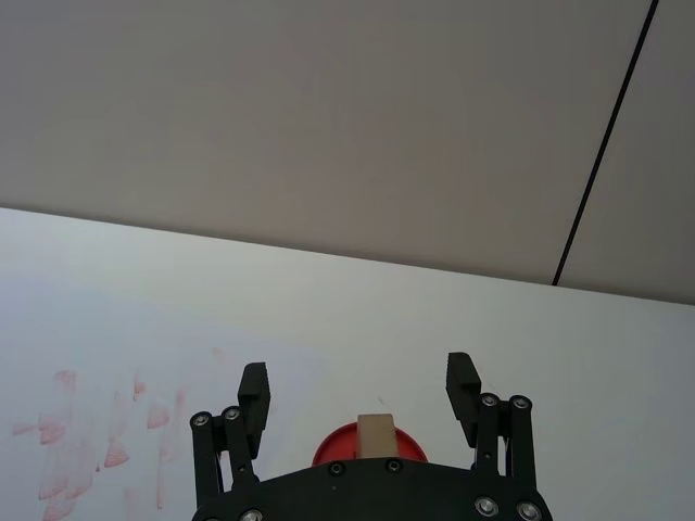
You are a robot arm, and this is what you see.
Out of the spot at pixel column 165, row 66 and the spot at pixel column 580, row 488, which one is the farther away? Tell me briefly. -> The spot at pixel column 165, row 66 lies farther out.
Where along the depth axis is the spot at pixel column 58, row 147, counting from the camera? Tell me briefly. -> Its depth is about 442 mm.
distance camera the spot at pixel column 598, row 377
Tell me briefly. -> That's 314 mm.
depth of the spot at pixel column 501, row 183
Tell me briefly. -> 382 mm or so.
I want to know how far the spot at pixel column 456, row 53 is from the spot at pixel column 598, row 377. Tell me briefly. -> roughly 275 mm
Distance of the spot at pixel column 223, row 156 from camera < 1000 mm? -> yep
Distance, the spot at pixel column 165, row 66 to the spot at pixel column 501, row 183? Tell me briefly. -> 322 mm
